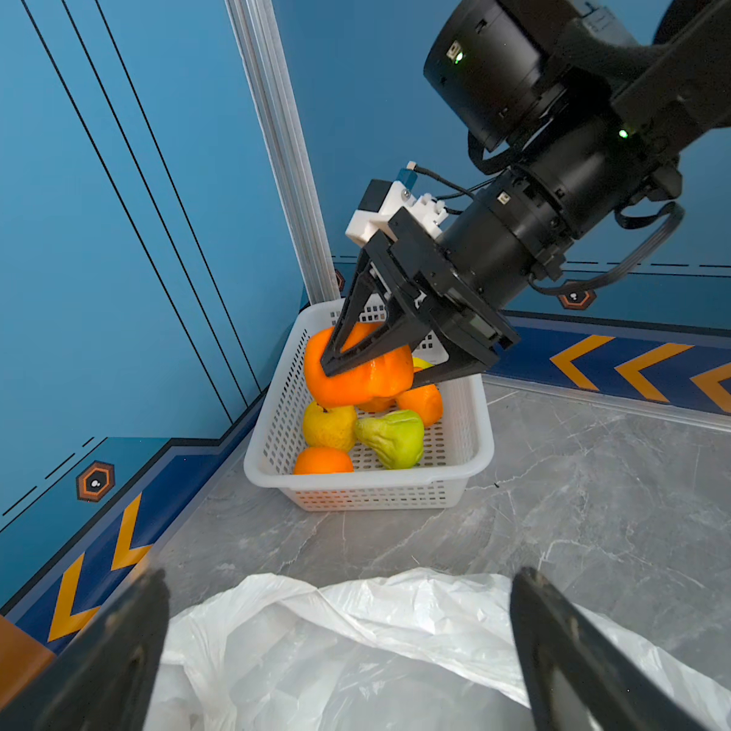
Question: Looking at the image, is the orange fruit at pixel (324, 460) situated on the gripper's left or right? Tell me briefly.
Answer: Left for the orange fruit at pixel (324, 460).

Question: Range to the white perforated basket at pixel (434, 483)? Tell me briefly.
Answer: About 16.2 inches.

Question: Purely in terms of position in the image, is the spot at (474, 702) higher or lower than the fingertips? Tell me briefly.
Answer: In the image, the spot at (474, 702) appears lower than the fingertips.

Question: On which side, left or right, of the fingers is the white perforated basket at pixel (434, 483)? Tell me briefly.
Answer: Right, I think.

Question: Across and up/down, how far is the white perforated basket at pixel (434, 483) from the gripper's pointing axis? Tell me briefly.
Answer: Move 3.8 inches right and 8.0 inches down.

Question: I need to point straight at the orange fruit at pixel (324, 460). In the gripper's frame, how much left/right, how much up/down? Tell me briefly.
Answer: Move the gripper 0.6 inches left and 8.6 inches down.

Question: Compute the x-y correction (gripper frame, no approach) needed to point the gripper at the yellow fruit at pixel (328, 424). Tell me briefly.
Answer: Move the gripper 0.4 inches left and 8.4 inches down.

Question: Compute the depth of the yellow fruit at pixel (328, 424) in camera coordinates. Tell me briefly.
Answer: Depth: 20.4 inches.

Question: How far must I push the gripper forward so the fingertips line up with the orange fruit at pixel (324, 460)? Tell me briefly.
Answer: About 12.1 inches along the axis.

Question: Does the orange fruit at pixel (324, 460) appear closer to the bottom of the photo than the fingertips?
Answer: No.

